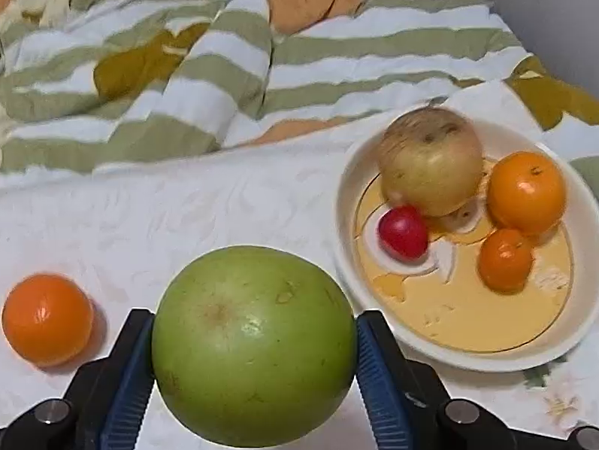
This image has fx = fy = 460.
The green fruit at (253, 332) less wide than 0.02 metres?
[A] No
[B] Yes
[A] No

Compare the depth of the green fruit at (253, 332) and the small orange fruit at (49, 311). Which is farther?
[A] the green fruit
[B] the small orange fruit
[B] the small orange fruit

